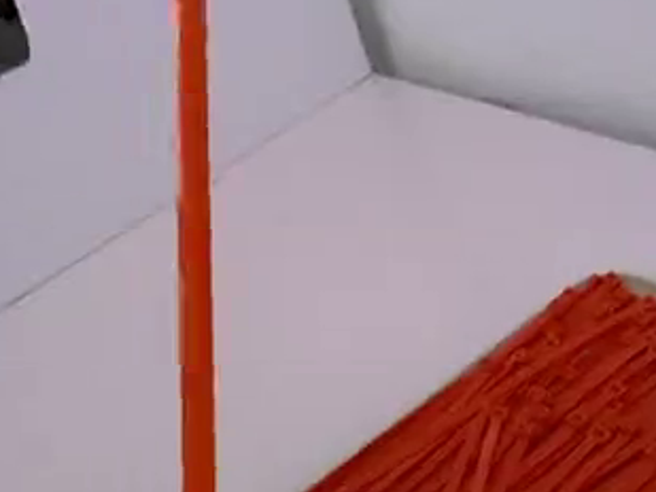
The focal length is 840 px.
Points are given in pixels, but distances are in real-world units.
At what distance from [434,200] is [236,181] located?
21.9 cm

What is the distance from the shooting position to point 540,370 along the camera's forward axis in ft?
1.49

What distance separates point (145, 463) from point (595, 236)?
32.6cm

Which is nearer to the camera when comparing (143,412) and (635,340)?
(635,340)

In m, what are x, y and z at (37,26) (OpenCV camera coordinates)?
(-0.241, -0.181, 0.692)

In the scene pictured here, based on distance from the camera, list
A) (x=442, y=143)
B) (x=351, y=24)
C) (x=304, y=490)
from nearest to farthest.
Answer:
(x=304, y=490), (x=442, y=143), (x=351, y=24)

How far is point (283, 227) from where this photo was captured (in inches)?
27.26

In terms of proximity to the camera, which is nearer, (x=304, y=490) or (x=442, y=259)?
(x=304, y=490)

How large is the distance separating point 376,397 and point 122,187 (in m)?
0.38

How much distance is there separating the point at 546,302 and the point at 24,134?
0.46 m

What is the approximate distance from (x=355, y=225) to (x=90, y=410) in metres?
0.24

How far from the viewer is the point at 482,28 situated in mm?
744

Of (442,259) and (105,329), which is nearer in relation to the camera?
(442,259)

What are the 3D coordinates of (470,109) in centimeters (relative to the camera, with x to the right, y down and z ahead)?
(12.6, -12.1, 75.9)

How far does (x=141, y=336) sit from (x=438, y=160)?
0.924 ft

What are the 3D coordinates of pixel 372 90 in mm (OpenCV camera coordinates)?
(44, -157, 861)

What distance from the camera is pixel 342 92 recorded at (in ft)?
2.87

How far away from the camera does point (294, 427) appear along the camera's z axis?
0.50 meters

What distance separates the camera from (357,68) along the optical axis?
34.48 inches

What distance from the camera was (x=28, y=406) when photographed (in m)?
0.60

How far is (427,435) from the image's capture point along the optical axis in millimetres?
443

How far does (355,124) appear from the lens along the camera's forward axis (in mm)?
809

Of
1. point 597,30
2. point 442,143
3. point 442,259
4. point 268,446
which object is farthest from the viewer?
point 442,143
